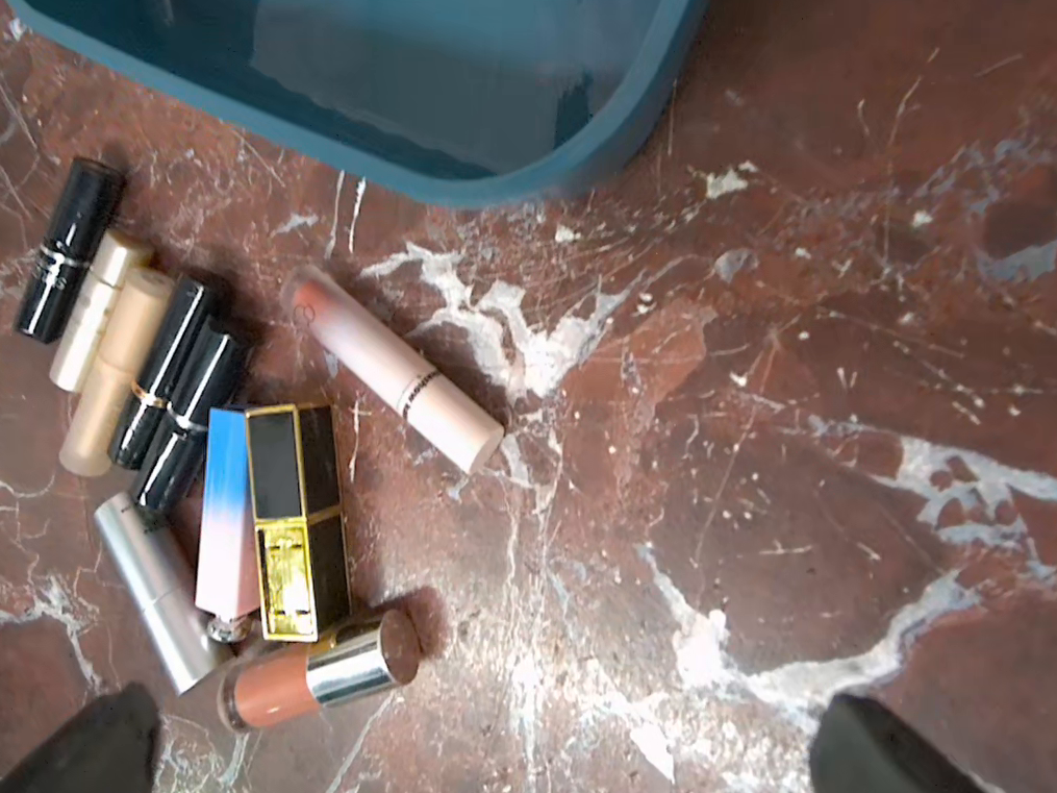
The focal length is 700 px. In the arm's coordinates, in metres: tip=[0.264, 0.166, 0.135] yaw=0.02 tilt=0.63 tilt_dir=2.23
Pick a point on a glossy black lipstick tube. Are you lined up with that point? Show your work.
Glossy black lipstick tube: at (89, 200)
Going straight down, the gripper lands at: (654, 512)
Gap right in the picture ≈ -0.228 m
Gap up in the picture ≈ 0.103 m
Picture right, in the arm's axes = (cos(yaw), sin(yaw)) = (cos(0.02), sin(0.02)) = (1.000, 0.020)
Picture up, in the arm's axes = (-sin(yaw), cos(yaw)) = (-0.020, 1.000)
Move = gap right · picture right + gap up · picture up = -0.228 · (1.000, 0.020) + 0.103 · (-0.020, 1.000) = (-0.230, 0.098) m
New position = tip + move = (0.264, 0.166) + (-0.230, 0.098) = (0.034, 0.264) m
Distance to move = √((-0.230)² + 0.098²) = 0.250 m
Lined up (within 0.02 m)? 0.250 ≥ 0.02, so no
